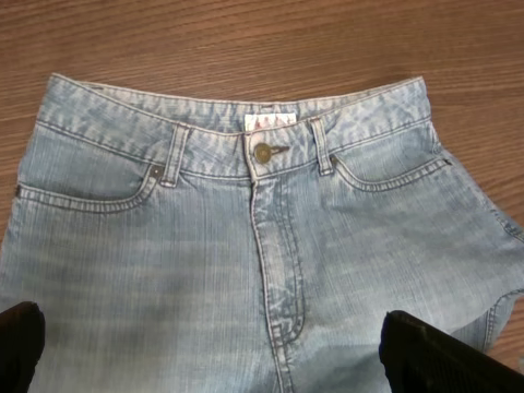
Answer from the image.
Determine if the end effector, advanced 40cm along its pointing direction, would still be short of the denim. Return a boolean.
False
